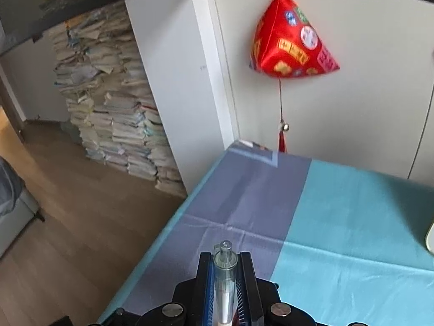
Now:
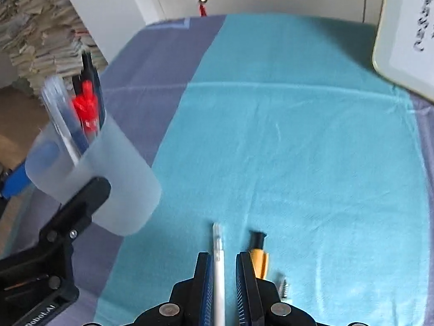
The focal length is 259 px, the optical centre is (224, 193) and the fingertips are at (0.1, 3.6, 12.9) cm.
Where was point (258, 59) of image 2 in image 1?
[340, 225]
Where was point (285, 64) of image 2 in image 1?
[361, 234]
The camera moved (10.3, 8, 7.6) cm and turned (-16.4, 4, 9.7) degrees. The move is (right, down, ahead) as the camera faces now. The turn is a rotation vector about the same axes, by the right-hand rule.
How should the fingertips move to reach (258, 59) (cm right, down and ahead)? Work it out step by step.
Same point in image 1: (340, 225)
Lens distortion: too large to triangulate
Depth by eye: about 27.9 cm
Right of the camera: about 4.1 cm
Down from the camera: about -16.0 cm
Offset = (right, down, depth) - fingertips = (4.1, -16.0, 27.9) - (0.1, 3.6, 12.9) = (4.0, -19.6, 15.0) cm
If I closed now, would that point be between the fingertips? no
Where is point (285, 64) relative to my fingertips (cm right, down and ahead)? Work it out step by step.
Same point in image 1: (361, 234)
Lens distortion: too large to triangulate
Depth by eye: about 26.7 cm
Right of the camera: about 7.1 cm
Down from the camera: about -14.9 cm
Offset = (right, down, depth) - fingertips = (7.1, -14.9, 26.7) - (0.1, 3.6, 12.9) = (7.0, -18.5, 13.8) cm
If I closed now, would that point be between the fingertips? no
